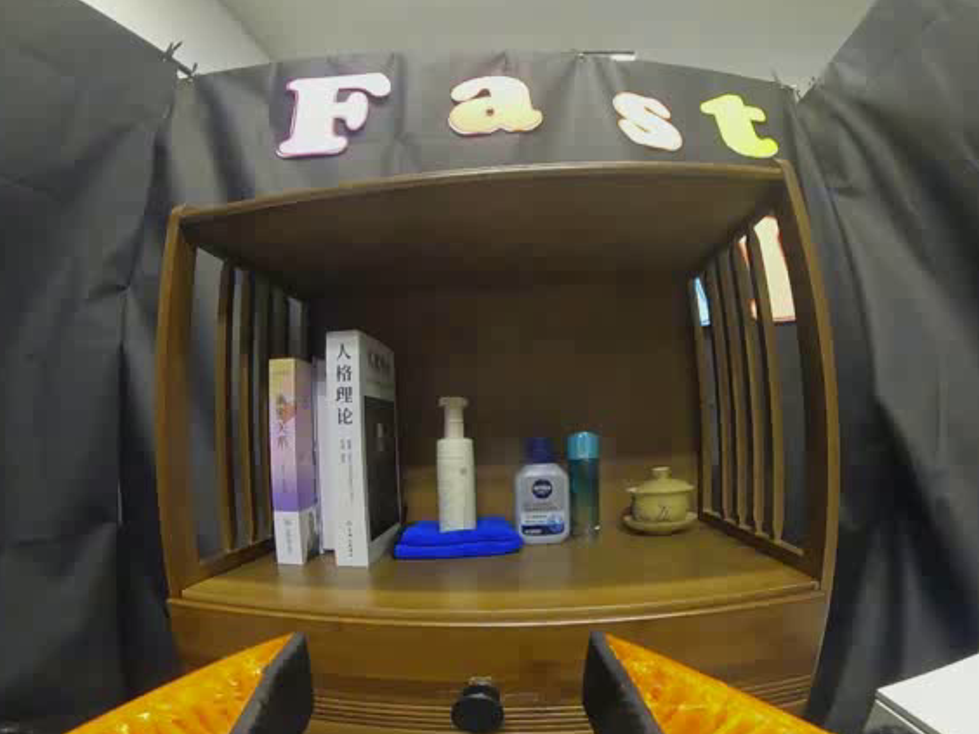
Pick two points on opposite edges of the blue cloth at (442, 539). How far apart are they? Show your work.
Real size ≈ 12.8 cm
Endpoints: (397, 542), (518, 535)
Size in pixels = √((518 - 397)² + (542 - 535)²) = 121 px
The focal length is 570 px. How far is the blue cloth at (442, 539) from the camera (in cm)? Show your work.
Depth = focal length · real size / size in pixels = 570 · 12.8 / 121 = 60.3 cm
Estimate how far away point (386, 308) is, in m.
0.778
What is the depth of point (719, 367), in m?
0.627
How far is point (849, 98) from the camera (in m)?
1.186
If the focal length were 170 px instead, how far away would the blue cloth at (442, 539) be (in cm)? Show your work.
Depth = focal length · real size / size in pixels = 170 · 12.8 / 121 = 18.0 cm
